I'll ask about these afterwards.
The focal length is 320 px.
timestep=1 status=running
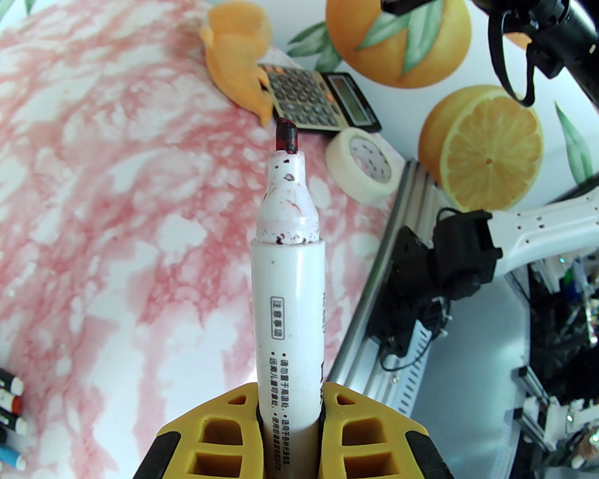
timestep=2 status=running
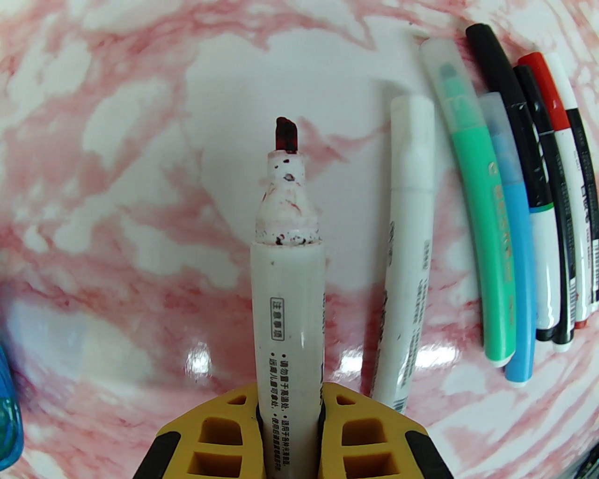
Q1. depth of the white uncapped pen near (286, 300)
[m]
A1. 0.060

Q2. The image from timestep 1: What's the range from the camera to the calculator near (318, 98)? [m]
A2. 0.463

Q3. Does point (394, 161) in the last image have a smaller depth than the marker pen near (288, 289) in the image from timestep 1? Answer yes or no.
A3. No.

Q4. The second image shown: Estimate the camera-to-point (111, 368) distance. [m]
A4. 0.106

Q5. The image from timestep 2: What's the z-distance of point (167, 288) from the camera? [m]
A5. 0.103

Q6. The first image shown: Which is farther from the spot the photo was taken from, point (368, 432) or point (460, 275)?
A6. point (460, 275)

